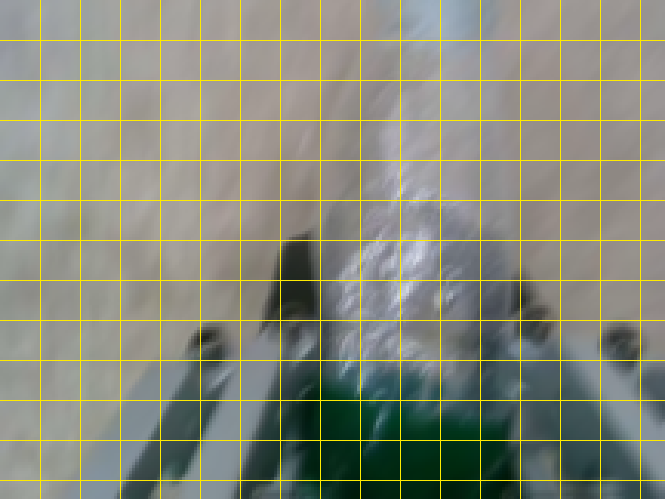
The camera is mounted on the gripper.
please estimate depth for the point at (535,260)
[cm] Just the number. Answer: 17.9
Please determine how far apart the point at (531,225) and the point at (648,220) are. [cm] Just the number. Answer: 5.2
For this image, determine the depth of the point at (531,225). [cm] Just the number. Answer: 18.2
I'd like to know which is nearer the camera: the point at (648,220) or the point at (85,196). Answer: point at (648,220)
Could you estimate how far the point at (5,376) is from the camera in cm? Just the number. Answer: 20.2
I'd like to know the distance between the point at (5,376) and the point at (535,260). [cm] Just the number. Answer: 25.9
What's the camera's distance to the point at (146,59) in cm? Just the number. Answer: 23.1
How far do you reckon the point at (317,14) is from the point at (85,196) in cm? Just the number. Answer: 14.7
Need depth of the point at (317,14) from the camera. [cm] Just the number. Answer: 22.2
